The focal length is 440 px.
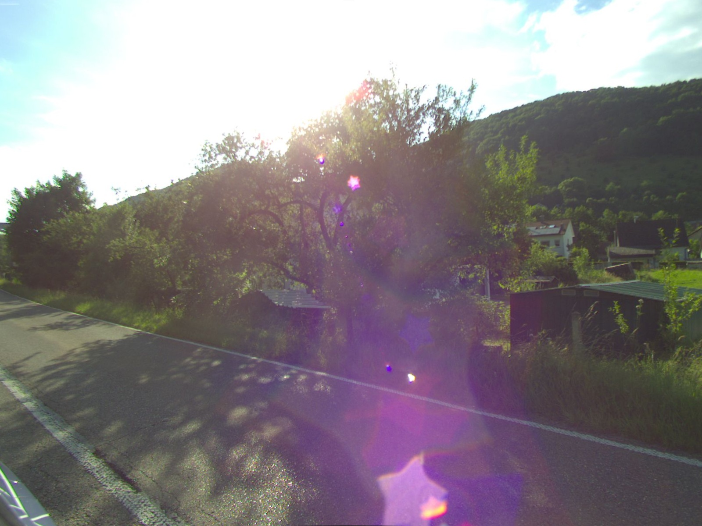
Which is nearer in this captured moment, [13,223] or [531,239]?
[531,239]

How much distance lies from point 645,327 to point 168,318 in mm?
10869

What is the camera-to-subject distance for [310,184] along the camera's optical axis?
1289 cm

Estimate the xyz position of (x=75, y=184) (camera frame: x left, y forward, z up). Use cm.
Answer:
(2206, 3514, 615)

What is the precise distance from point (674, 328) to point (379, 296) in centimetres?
449

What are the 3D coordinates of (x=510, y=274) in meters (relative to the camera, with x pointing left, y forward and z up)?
(-2.66, 7.32, -0.19)

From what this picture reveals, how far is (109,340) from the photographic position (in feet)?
29.2

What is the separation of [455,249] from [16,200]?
3626 cm

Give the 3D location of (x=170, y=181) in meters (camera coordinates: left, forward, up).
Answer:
(6.13, 14.84, 2.70)

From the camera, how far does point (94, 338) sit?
30.6ft

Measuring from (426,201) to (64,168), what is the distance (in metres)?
36.3

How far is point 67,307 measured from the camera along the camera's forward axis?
52.3 feet

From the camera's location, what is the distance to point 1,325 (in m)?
11.8

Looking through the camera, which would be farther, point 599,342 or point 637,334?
point 599,342

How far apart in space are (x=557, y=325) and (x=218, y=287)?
31.2ft

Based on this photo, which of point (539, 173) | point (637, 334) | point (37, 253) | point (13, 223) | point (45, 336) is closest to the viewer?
point (637, 334)

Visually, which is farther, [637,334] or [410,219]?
[410,219]

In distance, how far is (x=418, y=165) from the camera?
8133 mm

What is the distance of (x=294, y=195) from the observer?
13.9 meters

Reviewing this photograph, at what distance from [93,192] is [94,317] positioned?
90.9 ft

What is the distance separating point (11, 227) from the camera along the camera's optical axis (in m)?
31.0

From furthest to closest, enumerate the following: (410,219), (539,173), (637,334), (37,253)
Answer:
(37,253), (410,219), (539,173), (637,334)

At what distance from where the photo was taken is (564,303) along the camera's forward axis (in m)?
7.33
